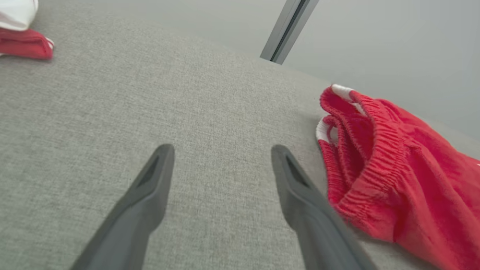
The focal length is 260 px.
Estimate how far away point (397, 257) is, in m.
0.165
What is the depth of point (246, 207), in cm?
15.5
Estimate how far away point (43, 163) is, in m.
0.134
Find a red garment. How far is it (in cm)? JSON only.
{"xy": [436, 221], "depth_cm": 14.8}
